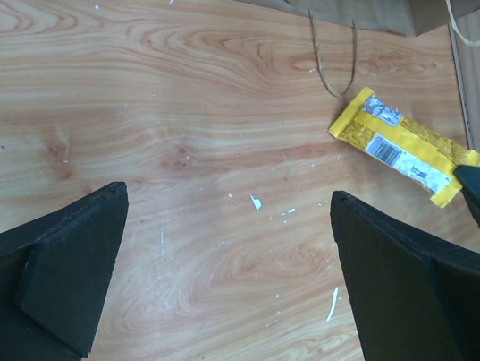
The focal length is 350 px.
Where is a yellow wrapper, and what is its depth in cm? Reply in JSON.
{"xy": [402, 146], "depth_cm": 33.6}
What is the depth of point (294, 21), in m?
0.373
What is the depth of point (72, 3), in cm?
25.5
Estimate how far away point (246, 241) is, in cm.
30.7
